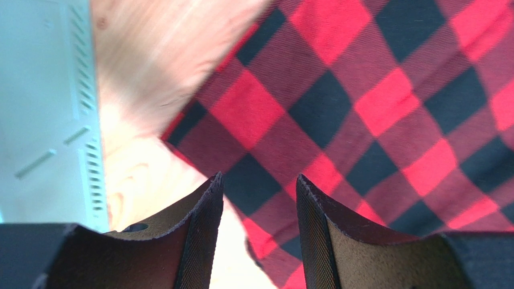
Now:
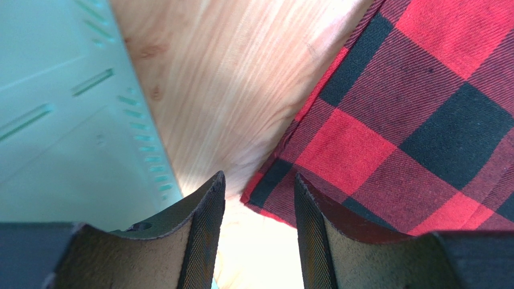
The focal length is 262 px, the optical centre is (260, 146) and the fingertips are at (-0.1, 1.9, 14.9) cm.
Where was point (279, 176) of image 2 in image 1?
[195, 121]
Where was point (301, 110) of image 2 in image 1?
[220, 65]
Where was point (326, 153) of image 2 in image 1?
[235, 108]
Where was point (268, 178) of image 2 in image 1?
[186, 121]
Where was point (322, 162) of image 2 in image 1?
[231, 116]
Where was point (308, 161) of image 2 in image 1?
[220, 112]
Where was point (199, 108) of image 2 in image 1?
[135, 46]
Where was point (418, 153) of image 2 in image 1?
[298, 117]
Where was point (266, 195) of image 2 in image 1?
[182, 136]
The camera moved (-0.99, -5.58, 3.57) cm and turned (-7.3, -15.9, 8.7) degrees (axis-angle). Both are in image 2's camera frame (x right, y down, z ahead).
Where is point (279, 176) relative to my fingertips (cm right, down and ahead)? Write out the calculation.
Match in image 1: (195, 121)
Lens distortion: small
With the camera's turn undone = (195, 121) rotated by (7.3, 15.9, -8.7) degrees = (263, 93)
Disparity in y = 93 − 176 = -83 px
Pixels from centre = 93 − 146 = -53 px
Depth = (focal length × move down − pixels from centre × move ahead) ÷ disparity = (262 × (-5.58) − (-53) × 3.57) ÷ (-83) = (-1461.96 − (-189.21)) ÷ (-83) = -1272.75 ÷ (-83) = 15.3 cm
Right of the camera = (x − centre x) × depth ÷ focal length = (279 − 260) × 15.3 ÷ 262 = 1.1 cm
Down from the camera = (y − centre y) × depth ÷ focal length = (176 − 146) × 15.3 ÷ 262 = 1.8 cm
From the fingertips = (right, down, depth) − fingertips = (1.1, 1.8, 15.3) − (-0.1, 1.9, 14.9) = (1.2, -0.1, 0.4) cm
Is that point where the fingertips would close? yes
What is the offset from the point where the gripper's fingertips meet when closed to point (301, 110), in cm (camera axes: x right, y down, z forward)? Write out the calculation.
Match in image 1: (220, 65)
Lens distortion: small
With the camera's turn undone = (220, 65) rotated by (7.3, 15.9, -8.7) degrees = (278, 30)
Disparity in y = 30 − 110 = -80 px
Pixels from centre = 30 − 146 = -116 px
Depth = (focal length × move down − pixels from centre × move ahead) ÷ disparity = (262 × (-5.58) − (-116) × 3.57) ÷ (-80) = (-1461.96 − (-414.12)) ÷ (-80) = -1047.84 ÷ (-80) = 13.1 cm
Right of the camera = (x − centre x) × depth ÷ focal length = (301 − 260) × 13.1 ÷ 262 = 2.1 cm
Down from the camera = (y − centre y) × depth ÷ focal length = (110 − 146) × 13.1 ÷ 262 = -1.8 cm
From the fingertips = (right, down, depth) − fingertips = (2.1, -1.8, 13.1) − (-0.1, 1.9, 14.9) = (2.2, -3.7, -1.8) cm
Is that point where the fingertips would close? no
